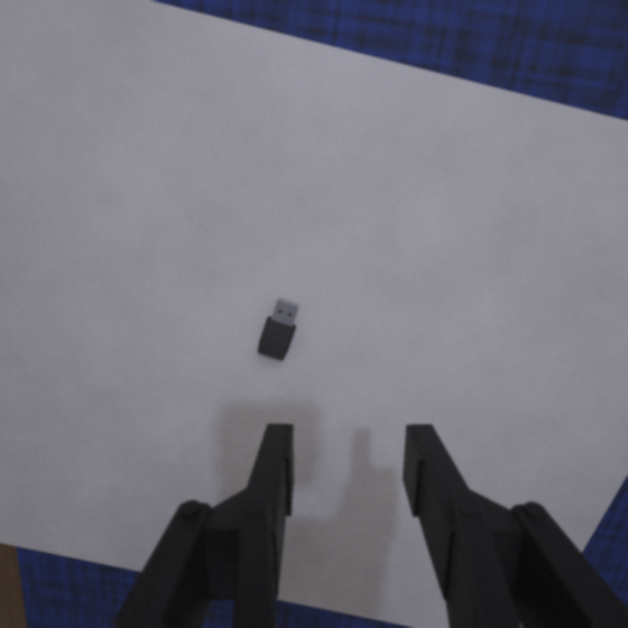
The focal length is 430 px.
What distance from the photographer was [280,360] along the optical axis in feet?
0.801

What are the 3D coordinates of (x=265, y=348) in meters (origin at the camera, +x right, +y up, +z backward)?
(-0.026, -0.019, -0.234)

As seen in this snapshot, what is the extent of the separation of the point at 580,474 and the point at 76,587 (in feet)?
1.150

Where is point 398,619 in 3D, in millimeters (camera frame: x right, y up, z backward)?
(60, -218, -309)

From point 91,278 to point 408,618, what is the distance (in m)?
0.311

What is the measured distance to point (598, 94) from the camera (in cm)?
19.4

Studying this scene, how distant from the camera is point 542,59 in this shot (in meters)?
0.190

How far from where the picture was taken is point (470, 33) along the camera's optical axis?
188 millimetres

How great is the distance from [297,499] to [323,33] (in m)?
0.258

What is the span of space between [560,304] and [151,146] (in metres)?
0.221

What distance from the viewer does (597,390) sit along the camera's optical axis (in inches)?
9.54

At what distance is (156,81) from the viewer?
0.654 ft

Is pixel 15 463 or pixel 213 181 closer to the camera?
pixel 213 181

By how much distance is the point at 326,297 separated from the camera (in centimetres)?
23.1

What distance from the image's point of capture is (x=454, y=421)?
9.94 inches

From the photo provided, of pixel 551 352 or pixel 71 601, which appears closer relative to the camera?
pixel 551 352

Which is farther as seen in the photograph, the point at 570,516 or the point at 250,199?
the point at 570,516

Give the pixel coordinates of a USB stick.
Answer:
[278, 330]
